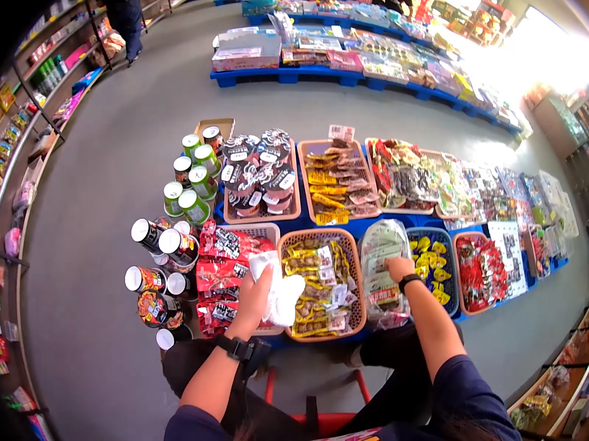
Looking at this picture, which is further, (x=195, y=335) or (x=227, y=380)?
(x=195, y=335)

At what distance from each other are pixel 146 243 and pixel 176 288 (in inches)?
6.56

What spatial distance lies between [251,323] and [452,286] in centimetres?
74.5

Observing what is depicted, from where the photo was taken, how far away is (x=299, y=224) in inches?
30.37

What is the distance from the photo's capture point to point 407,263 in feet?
1.806

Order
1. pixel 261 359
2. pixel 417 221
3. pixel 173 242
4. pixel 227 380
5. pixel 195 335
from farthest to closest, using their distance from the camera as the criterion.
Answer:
pixel 417 221, pixel 195 335, pixel 173 242, pixel 261 359, pixel 227 380

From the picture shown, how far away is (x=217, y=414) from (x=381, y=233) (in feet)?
2.111

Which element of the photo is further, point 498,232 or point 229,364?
point 498,232

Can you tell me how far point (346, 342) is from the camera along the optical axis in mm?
709

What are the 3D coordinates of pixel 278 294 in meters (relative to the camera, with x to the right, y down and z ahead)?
(-0.031, 0.135, 0.401)

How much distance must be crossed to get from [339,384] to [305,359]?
0.184 m

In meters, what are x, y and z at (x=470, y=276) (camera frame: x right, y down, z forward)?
(0.633, 0.193, 0.618)

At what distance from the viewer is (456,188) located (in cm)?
80.6

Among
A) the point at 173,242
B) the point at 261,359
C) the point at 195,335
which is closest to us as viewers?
the point at 261,359

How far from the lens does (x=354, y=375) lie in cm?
71.4

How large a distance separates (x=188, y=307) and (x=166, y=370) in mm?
385

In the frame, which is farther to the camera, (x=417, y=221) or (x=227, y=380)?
(x=417, y=221)

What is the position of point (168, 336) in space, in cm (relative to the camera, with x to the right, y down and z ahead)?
(-39.4, 34.3, 54.8)

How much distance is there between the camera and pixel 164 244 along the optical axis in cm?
53.1

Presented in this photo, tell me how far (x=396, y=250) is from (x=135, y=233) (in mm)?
792

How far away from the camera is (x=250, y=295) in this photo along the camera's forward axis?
0.359 meters

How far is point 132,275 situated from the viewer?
1.627 ft

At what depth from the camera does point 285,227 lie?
77.1 cm
